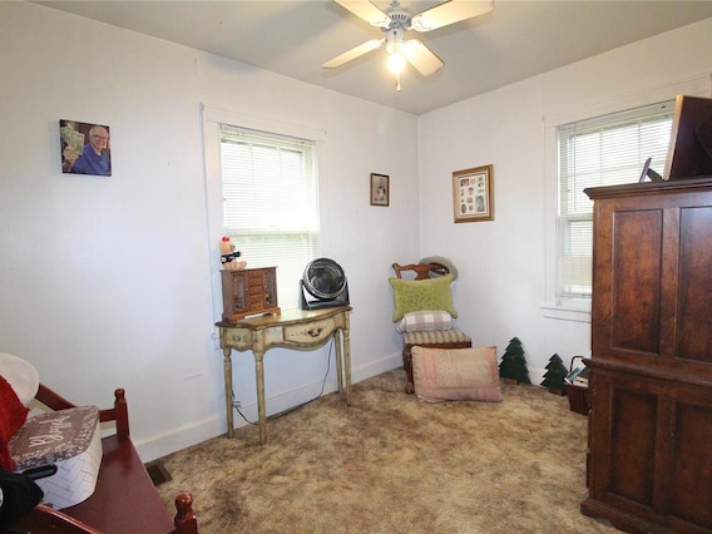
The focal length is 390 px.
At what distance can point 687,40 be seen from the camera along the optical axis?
2470mm

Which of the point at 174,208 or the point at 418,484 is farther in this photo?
the point at 174,208

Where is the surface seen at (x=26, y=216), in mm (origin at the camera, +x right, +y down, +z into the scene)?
(-1661, -257, 1944)

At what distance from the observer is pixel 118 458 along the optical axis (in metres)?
1.48

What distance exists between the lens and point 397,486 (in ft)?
6.56

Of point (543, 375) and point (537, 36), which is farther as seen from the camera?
point (543, 375)

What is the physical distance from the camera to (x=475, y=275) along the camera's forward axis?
3667mm

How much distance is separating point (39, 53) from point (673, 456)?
11.2ft

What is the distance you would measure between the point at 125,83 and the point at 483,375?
9.94ft

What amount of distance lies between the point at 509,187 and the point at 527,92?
2.52 feet

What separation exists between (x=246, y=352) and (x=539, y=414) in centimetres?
211

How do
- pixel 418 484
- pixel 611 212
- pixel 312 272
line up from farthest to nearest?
pixel 312 272
pixel 418 484
pixel 611 212

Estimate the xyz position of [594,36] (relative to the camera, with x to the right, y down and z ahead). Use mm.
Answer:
(1549, -1493, 2547)

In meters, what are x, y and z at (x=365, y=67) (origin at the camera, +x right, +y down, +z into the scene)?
(0.07, -1.46, 2.85)

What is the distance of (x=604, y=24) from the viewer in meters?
2.39

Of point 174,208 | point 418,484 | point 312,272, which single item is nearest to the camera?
point 418,484

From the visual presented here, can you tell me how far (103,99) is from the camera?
2.15 meters

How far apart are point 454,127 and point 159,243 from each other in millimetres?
2787

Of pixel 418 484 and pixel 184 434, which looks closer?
pixel 418 484

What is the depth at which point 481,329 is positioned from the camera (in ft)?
12.0

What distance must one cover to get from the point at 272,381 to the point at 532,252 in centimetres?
235

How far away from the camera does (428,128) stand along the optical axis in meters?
3.93

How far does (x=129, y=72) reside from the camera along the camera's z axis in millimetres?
2233
